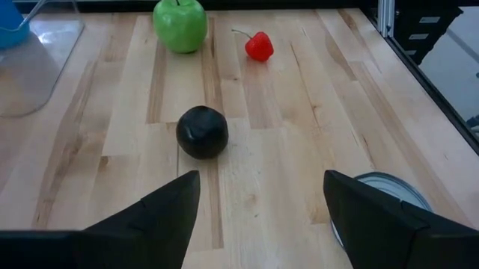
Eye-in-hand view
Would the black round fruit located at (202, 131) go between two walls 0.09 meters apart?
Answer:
yep
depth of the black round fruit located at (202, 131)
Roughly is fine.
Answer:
approx. 0.24 meters
